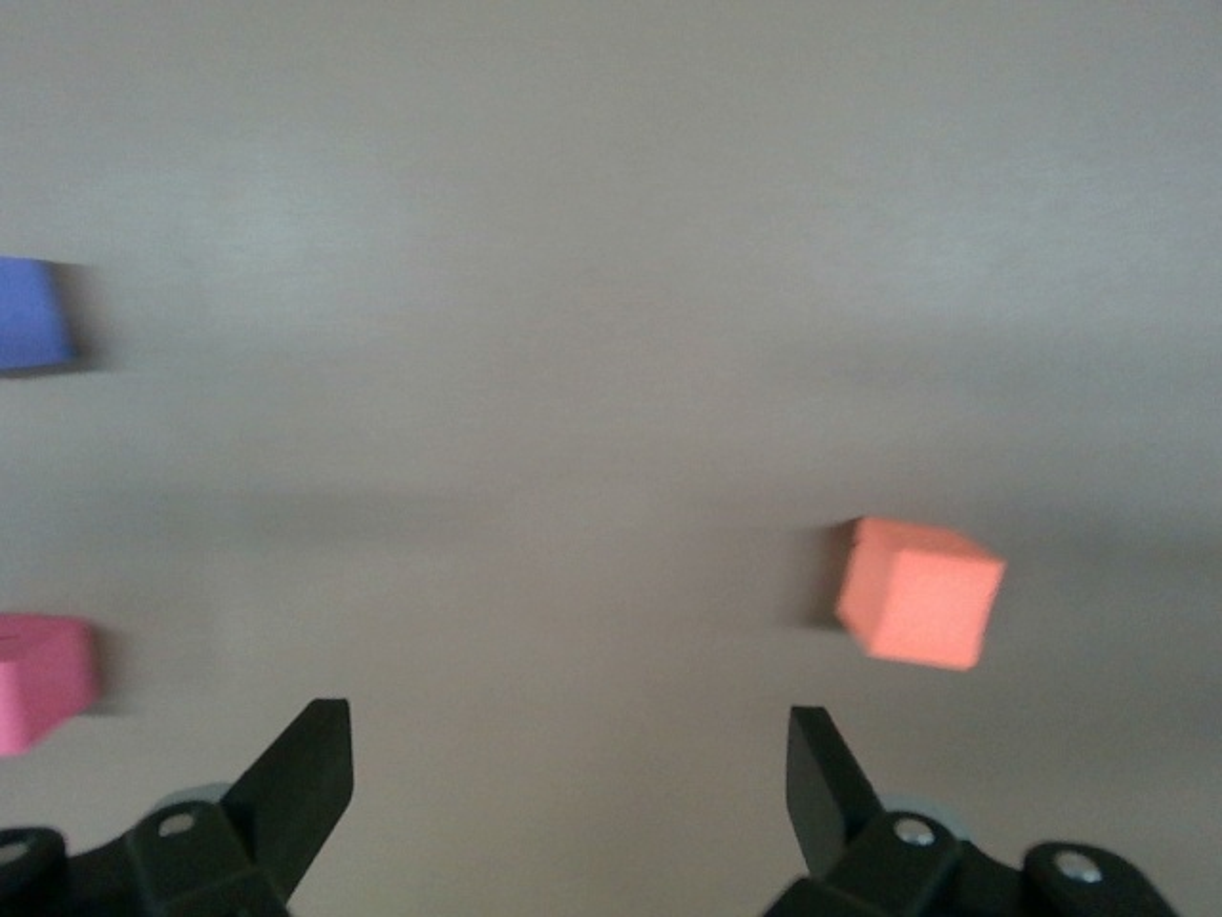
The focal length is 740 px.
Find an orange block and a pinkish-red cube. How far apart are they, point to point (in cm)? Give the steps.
Orange block: at (917, 595), depth: about 39.8 cm
Pinkish-red cube: at (39, 681), depth: about 43.5 cm
Gap across the image: about 50.8 cm
Depth gap = 43.5 - 39.8 = 3.7 cm
Total distance = sqrt(gap across the image^2 + depth gap^2) = sqrt(50.8^2 + 3.7^2) = 50.9 cm
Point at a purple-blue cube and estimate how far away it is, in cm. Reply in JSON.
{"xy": [33, 316], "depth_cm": 41.5}
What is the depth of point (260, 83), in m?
0.40
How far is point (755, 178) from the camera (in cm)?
40.5
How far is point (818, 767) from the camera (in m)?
0.13
